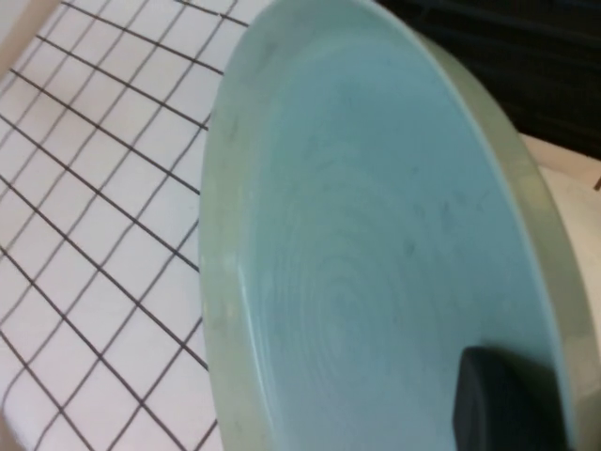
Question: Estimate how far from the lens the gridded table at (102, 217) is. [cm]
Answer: Roughly 35 cm from the viewpoint.

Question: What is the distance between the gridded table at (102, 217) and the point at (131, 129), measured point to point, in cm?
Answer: Roughly 6 cm in a straight line.

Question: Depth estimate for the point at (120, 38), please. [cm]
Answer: Roughly 40 cm.

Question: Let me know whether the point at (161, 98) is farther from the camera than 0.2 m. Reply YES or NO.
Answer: YES

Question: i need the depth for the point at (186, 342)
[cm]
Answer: About 29 cm.

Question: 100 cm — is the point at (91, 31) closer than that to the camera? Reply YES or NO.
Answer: YES

